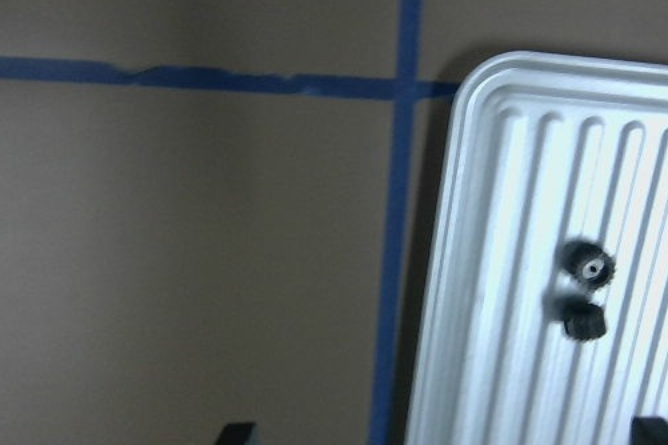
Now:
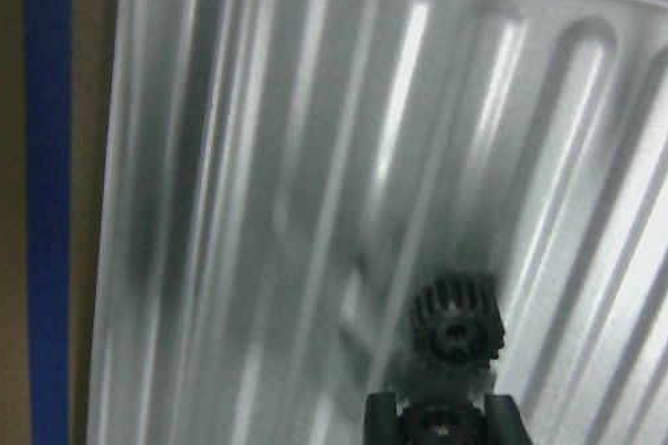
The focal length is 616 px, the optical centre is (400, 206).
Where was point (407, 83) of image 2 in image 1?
[557, 157]
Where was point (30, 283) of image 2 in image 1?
[382, 274]
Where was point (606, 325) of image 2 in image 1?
[658, 259]
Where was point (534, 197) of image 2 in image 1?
[617, 201]
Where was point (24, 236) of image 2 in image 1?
[381, 250]
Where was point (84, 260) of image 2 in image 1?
[409, 259]
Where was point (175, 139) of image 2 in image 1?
[457, 195]
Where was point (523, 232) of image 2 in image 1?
[614, 218]
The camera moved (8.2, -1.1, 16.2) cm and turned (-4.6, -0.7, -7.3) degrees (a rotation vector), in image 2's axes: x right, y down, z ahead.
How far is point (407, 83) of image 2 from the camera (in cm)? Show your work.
Match in image 1: (557, 157)
Lens distortion: small
With the camera's turn undone = (557, 157) rotated by (4.6, 0.7, 7.3) degrees = (575, 128)
Shift in x = 575 − 407 = 168 px
Pixels from centre = 575 − 400 = 175 px
Depth = (focal length × move right − pixels from centre × move ahead) / shift = (616 × 8.2 − 175 × 16.2) / 168 = (5051.2 − 2835) / 168 = 2216.2 / 168 = 13.2 cm
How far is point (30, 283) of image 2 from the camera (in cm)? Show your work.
Match in image 1: (382, 274)
Lens distortion: small
With the camera's turn undone = (382, 274) rotated by (4.6, 0.7, 7.3) degrees = (384, 222)
Shift in x = 384 − 30 = 354 px
Pixels from centre = 384 − 400 = -16 px
Depth = (focal length × move right − pixels from centre × move ahead) / shift = (616 × 8.2 − (-16) × 16.2) / 354 = (5051.2 − (-259.2)) / 354 = 5310.4 / 354 = 15.0 cm
